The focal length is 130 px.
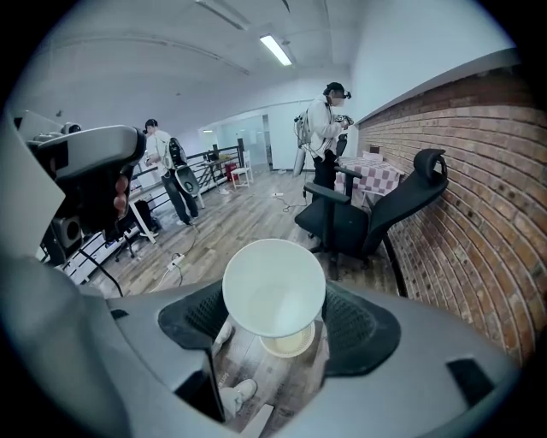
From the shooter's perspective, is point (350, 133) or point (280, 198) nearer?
point (280, 198)

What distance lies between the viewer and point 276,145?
380.1 centimetres

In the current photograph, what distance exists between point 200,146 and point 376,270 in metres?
6.522

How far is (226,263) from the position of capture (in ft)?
3.898

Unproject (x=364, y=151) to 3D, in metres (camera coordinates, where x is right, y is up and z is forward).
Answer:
(1.214, 0.903, 1.442)

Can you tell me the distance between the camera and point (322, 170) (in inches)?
52.75

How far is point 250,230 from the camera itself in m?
1.613

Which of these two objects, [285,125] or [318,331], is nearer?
[318,331]

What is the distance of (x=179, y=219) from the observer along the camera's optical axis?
1.961 meters

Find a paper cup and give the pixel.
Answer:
[274, 287]

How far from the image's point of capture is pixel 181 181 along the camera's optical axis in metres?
1.585

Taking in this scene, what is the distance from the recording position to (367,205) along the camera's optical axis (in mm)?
1883

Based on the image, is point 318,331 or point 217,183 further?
point 217,183

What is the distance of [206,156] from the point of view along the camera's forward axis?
2.979 m

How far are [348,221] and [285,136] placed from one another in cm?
365.8

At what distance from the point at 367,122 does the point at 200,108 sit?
18.203 feet

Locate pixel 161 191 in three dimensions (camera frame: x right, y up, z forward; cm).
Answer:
(-249.0, 58.7, 225.7)

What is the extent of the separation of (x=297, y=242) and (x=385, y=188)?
1.041 meters
